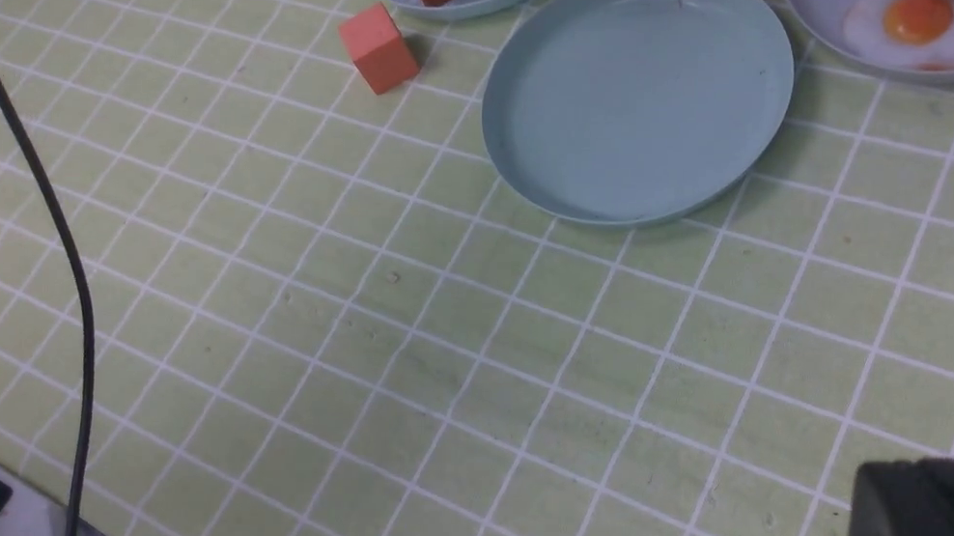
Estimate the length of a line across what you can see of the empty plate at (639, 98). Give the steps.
Actual span ≈ 18.9 cm
Edge pixels: (483, 132), (794, 61)
Apparent span = √((794 − 483)² + (132 − 61)²) = 319 px
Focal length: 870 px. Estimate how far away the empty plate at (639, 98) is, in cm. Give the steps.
Depth = focal length × actual span ÷ apparent span = 870 × 18.9 ÷ 319 = 51.5 cm
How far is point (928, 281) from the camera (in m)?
0.45
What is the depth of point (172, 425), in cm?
52.4
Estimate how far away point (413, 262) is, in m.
0.53
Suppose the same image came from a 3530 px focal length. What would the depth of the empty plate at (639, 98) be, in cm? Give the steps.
Depth = focal length × actual span ÷ apparent span = 3530 × 18.9 ÷ 319 = 209.1 cm
